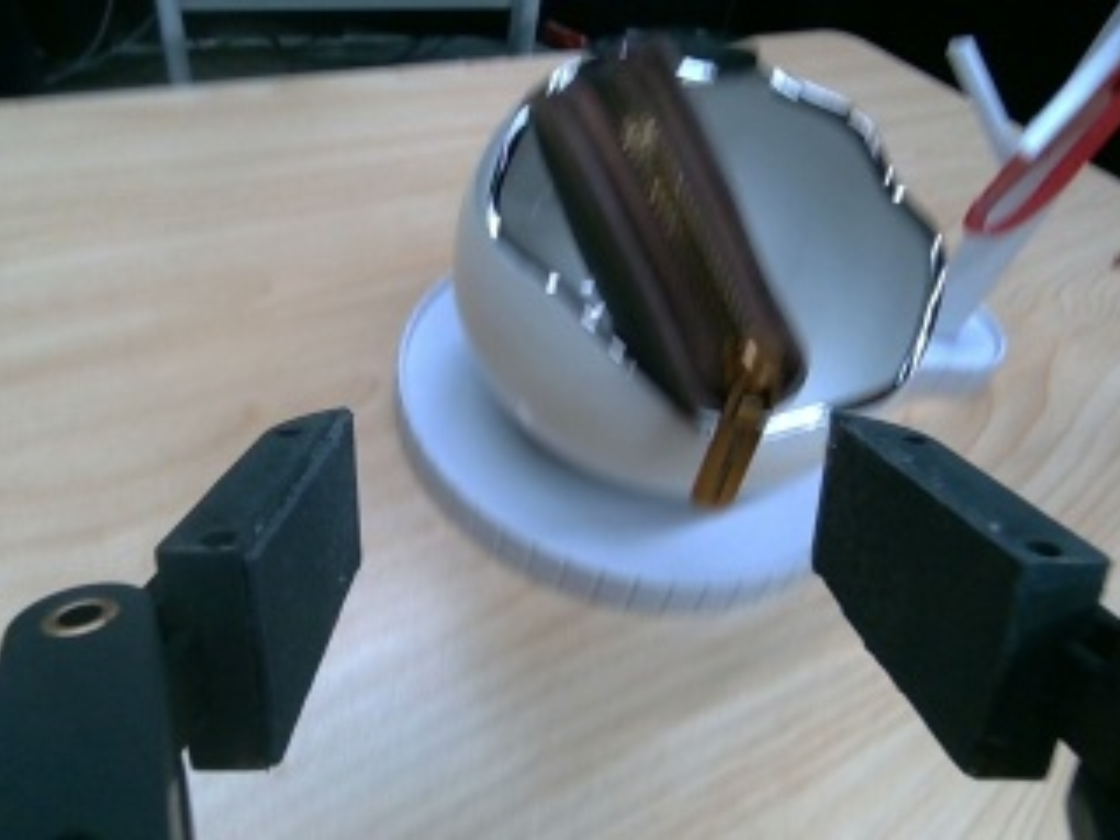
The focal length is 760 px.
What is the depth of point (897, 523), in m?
0.083
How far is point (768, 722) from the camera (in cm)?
20.4
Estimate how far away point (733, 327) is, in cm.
14.9
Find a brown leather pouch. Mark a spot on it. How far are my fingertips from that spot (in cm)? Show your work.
Where the fingertips would meet: at (579, 471), depth ≈ 11.4 cm
Brown leather pouch: at (701, 327), depth ≈ 15.2 cm
Ahead = object depth − fingertip depth = 15.2 − 11.4 = 3.8 cm
Right of the fingertips ≈ 2.8 cm
Down from the fingertips ≈ -2.6 cm
Straight-line distance = √(ahead² + right² + down²) = √(3.8² + 2.8² + (-2.6)²) = 5.4 cm
